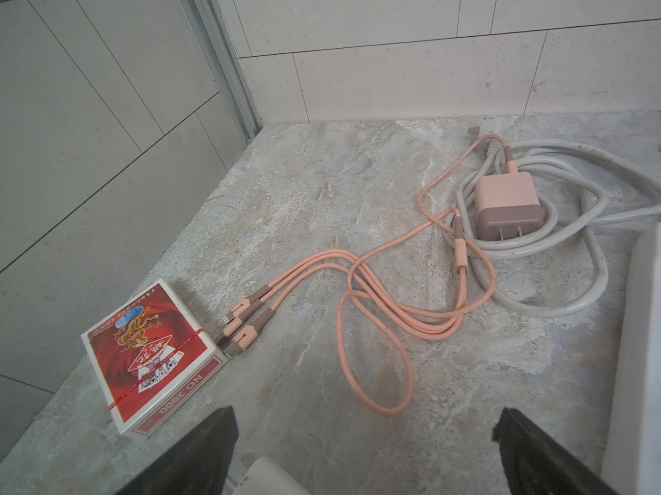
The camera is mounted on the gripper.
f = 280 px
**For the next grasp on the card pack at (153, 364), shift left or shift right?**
left

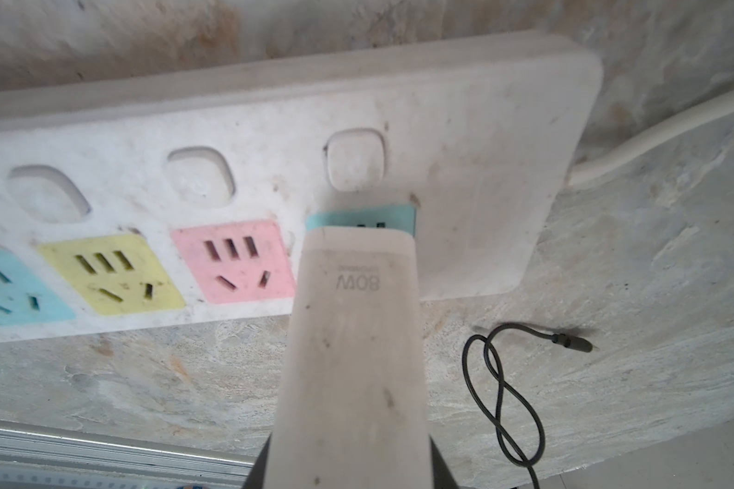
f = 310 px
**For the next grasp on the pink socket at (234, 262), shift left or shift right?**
left

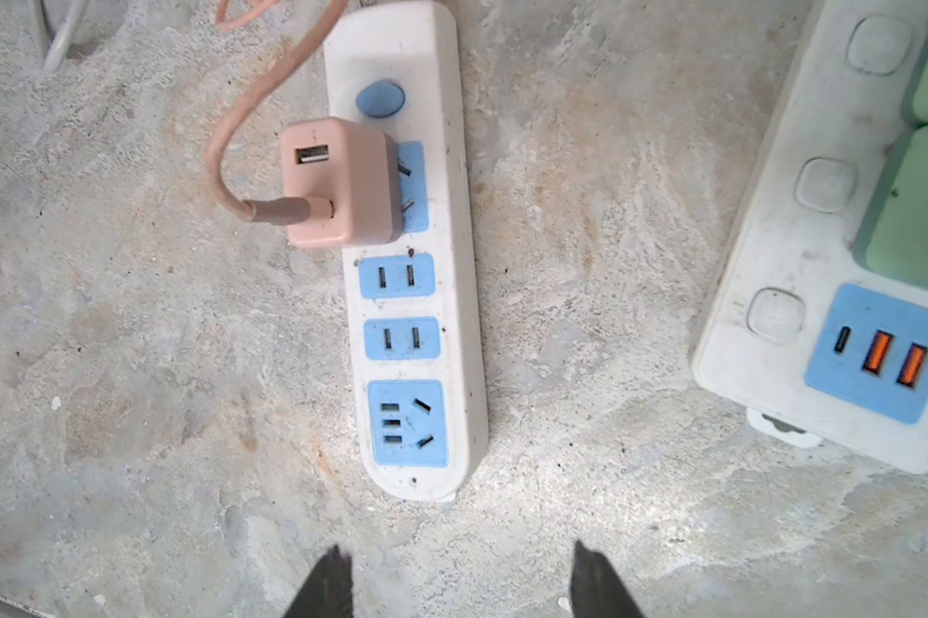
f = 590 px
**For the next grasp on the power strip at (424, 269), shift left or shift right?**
left

